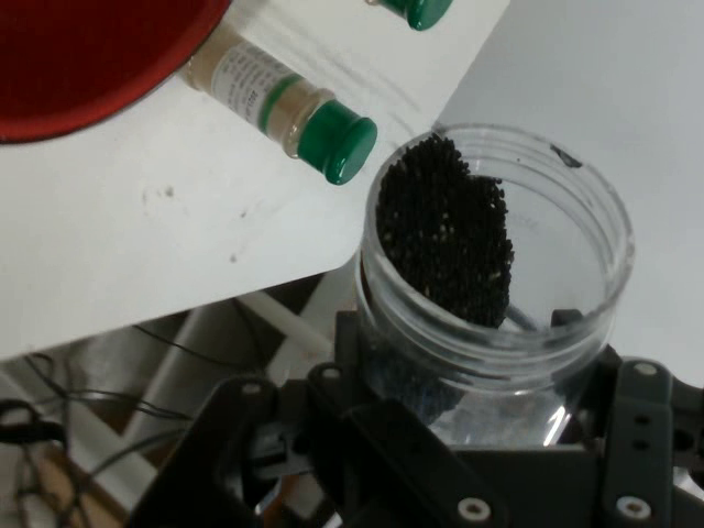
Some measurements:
What's the depth of point (322, 303) in this frame?
about 1.186 m
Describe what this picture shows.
A black robotic gripper holds a clear open jar containing small black grains beside a white table with a red bowl and green-capped spice jars on it.
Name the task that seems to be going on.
Pouring from or moving a jar
What distance separates the red bowl at (77, 54) from the camera?
about 0.225 m
Taking depth into account, what's the distance between point (31, 417) and the red bowl at (77, 54)?
about 0.533 m
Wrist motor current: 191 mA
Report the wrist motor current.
The wrist motor current is 191 mA.
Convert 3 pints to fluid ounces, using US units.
Three US pints is 48 US fluid ounces.
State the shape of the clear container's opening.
The opening of the clear container is round.
